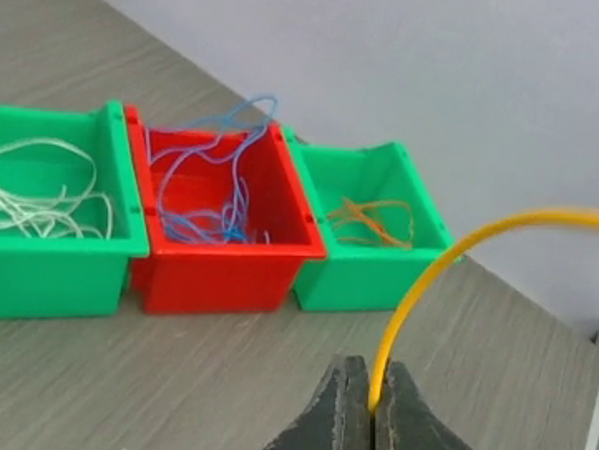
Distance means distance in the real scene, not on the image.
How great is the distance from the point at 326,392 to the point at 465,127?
1.878 ft

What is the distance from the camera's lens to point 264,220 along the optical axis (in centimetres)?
51.9

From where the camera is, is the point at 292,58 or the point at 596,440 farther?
the point at 292,58

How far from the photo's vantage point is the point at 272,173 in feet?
1.70

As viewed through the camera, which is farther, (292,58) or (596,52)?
(292,58)

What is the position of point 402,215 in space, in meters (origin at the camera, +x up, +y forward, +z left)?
(0.008, 0.567, -0.090)

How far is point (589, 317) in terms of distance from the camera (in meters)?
0.68

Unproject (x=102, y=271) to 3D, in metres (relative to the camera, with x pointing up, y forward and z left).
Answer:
(-0.030, 0.417, 0.120)

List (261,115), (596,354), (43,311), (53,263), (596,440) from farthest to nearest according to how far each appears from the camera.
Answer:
(261,115), (596,354), (596,440), (43,311), (53,263)

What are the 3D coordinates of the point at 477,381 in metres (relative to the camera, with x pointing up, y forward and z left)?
(-0.132, 0.532, -0.151)

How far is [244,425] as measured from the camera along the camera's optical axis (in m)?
0.43

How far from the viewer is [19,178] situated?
0.51 m

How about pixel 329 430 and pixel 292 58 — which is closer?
pixel 329 430

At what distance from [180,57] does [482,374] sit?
1.448 feet

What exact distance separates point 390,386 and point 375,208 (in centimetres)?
48.9

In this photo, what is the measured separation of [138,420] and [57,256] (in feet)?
0.36

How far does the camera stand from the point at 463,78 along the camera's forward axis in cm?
62.6

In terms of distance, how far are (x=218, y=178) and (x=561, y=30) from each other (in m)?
0.32

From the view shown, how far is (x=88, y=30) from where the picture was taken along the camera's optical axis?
0.69 m

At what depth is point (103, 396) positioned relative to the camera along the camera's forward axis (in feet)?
1.36

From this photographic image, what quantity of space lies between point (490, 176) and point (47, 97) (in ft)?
1.36

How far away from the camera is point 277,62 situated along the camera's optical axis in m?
0.72

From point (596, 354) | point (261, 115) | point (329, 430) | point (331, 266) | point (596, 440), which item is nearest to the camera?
point (329, 430)
